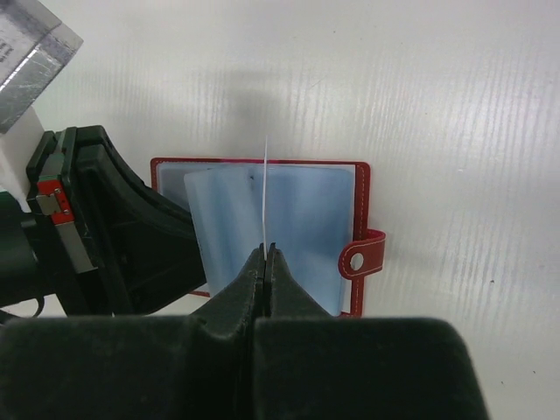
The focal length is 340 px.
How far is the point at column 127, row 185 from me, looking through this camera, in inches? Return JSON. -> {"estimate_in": 7.0}
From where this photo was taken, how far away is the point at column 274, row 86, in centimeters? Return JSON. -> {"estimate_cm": 22.2}
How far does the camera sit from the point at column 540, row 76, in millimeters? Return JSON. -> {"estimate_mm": 177}
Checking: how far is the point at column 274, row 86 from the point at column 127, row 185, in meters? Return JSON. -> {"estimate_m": 0.110}
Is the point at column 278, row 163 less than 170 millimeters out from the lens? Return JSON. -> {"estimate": false}
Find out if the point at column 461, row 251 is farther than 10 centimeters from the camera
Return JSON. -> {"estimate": true}
